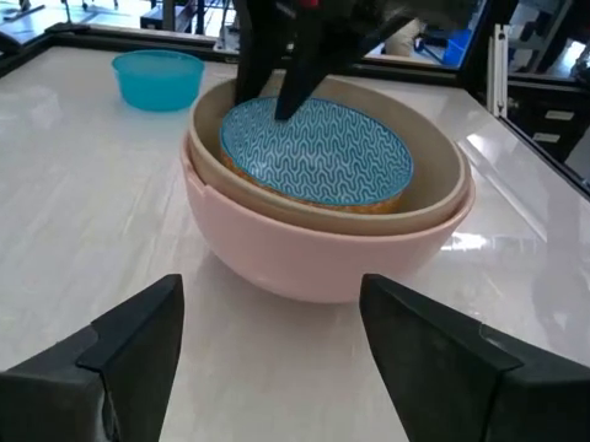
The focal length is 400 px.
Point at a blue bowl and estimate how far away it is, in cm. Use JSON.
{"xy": [160, 74], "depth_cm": 50.7}
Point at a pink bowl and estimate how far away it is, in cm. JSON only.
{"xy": [301, 263], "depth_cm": 20.6}
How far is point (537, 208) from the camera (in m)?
0.41
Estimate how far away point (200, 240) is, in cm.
32.1
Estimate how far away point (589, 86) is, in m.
0.67
